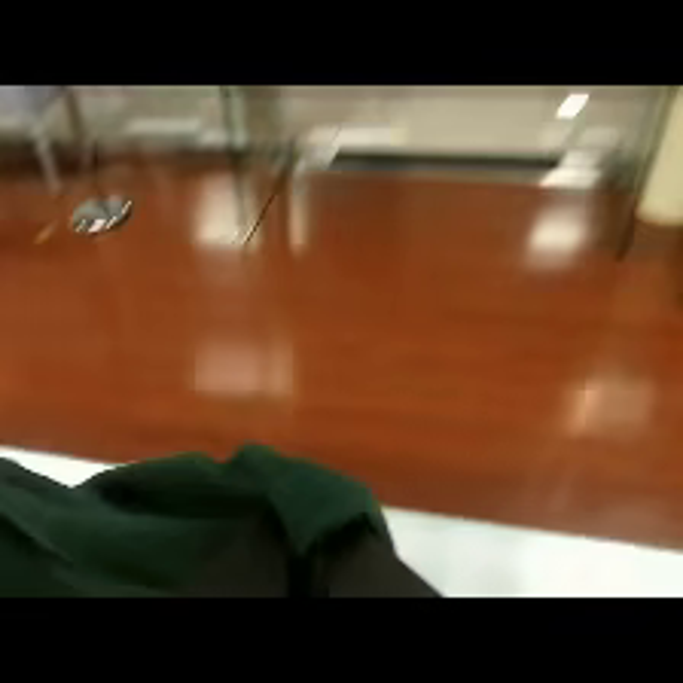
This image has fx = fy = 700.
**Question:** Could you estimate how far pixel 577,550 is from the camera in centimetres? Reply in plain English.
**Answer:** The range from the camera to pixel 577,550 is 78.6 cm.

**Question:** camera to pixel 678,410 distance pls
I need it in centimetres. Reply in plain English.
**Answer:** From where the picture was taken, pixel 678,410 is about 105.4 cm away.

**Question:** Need to know how much deeper pixel 590,562 is than pixel 266,535. I need it in centimetres. Reply in plain English.
**Answer:** With pixel 266,535 set to zero depth, pixel 590,562 sits at 61.1 cm.

**Question:** Which of pixel 492,541 and pixel 419,367 is at the greater distance from the camera? Reply in plain English.
**Answer:** Of pixel 492,541 and pixel 419,367, the camera is farther from pixel 419,367.

**Question:** If you stretched a string from pixel 248,559 straight to pixel 492,541, how long would it be in centimetres? Reply in plain English.
**Answer:** From pixel 248,559 to pixel 492,541 it is 70.9 cm.

